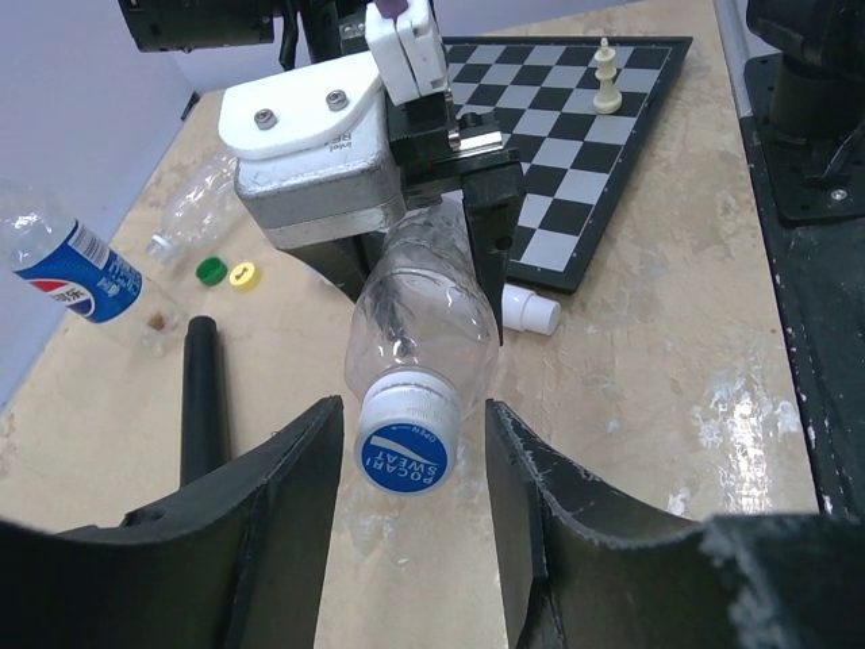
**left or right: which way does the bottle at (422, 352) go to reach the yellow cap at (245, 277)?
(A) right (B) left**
B

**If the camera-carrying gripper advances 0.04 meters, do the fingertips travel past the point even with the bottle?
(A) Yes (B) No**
A

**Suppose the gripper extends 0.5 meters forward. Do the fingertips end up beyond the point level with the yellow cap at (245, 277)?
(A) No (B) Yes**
B

